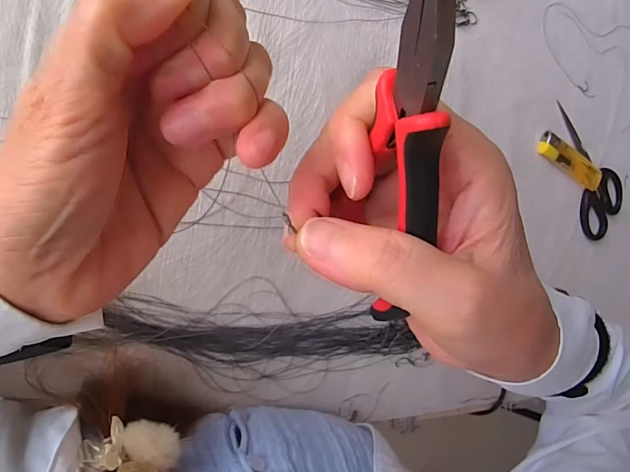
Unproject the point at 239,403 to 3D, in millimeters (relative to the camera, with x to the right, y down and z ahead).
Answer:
(-47, 115, 298)

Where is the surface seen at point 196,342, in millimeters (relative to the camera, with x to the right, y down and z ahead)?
(-72, 68, 277)

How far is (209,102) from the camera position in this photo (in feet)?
0.369

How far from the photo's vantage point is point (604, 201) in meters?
0.380

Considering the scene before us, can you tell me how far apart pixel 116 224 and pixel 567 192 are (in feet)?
1.218

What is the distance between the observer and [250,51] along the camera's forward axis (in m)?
0.122

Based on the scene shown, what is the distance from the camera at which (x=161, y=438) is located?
0.189 meters

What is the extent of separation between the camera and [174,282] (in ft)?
0.874

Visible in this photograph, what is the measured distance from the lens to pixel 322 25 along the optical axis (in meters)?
0.258

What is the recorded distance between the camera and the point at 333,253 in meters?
0.129

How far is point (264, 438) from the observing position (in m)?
0.234

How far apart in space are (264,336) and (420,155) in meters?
0.202

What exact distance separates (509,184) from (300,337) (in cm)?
19.5

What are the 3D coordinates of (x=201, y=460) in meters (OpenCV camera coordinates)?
(-0.053, 0.119, 0.214)

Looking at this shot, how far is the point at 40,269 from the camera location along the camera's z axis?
0.346 feet
